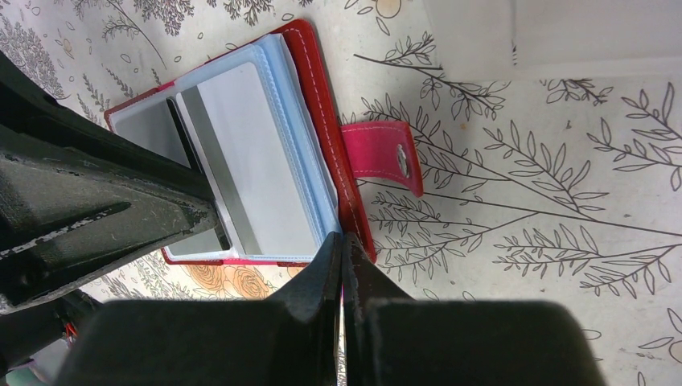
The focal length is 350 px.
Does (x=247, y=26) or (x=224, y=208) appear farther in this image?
(x=224, y=208)

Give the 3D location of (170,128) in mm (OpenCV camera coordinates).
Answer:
(-90, -36, 180)

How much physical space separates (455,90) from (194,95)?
0.373 feet

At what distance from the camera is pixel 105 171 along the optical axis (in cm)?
13.3

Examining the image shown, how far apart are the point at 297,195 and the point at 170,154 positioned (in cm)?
8.5

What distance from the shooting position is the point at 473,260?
0.427ft

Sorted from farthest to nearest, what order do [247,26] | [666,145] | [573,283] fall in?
[247,26], [573,283], [666,145]

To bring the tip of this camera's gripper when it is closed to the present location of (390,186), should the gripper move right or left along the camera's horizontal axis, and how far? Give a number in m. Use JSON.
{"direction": "right", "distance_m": 0.019}

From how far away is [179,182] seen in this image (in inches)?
6.72

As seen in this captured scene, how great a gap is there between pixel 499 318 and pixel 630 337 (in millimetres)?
118

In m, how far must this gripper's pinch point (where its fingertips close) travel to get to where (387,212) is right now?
0.02

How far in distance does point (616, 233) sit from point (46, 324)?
1.629ft

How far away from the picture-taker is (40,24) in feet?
0.72

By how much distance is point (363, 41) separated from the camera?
4.77 inches

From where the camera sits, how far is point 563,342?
0.101ft

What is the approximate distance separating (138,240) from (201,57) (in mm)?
88

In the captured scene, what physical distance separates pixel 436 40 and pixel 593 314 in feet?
0.34

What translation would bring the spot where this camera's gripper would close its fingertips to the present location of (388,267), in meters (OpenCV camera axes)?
(0.020, 0.012, 0.002)

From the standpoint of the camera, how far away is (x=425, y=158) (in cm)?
12.5

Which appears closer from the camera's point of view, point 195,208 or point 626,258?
point 626,258

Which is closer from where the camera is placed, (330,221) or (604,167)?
(604,167)

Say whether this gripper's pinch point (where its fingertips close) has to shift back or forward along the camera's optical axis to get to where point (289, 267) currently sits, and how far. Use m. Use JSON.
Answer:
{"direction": "forward", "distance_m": 0.034}

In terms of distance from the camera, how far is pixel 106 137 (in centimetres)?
15.7

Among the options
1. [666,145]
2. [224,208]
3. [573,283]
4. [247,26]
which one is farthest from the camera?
[224,208]

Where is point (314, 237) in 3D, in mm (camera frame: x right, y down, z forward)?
(-13, 18, 154)

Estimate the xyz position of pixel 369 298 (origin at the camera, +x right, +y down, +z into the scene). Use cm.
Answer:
(0.6, 2.3, 7.9)

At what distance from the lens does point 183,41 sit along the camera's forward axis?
0.535 feet
